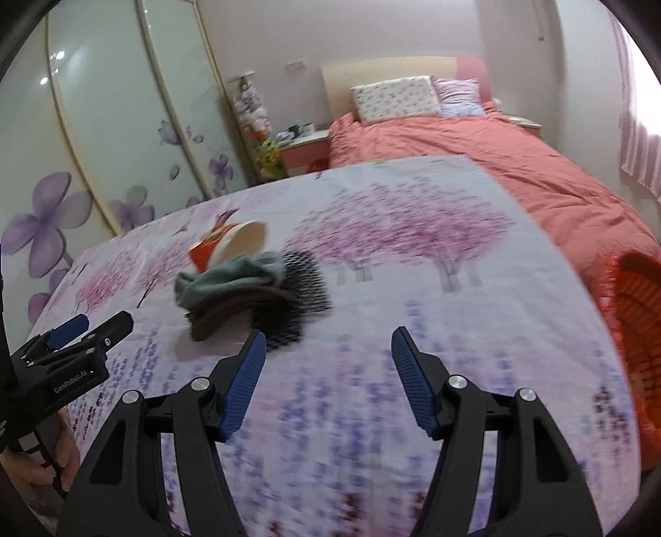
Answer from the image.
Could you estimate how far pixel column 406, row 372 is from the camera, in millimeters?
95 mm
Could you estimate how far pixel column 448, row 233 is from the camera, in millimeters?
246 mm
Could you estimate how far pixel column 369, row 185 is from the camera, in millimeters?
360 mm
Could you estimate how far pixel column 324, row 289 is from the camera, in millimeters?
227 mm
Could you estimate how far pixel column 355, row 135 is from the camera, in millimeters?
1471 mm
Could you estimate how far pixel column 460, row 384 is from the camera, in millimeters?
71 mm
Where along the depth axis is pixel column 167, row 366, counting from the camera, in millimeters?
194 mm
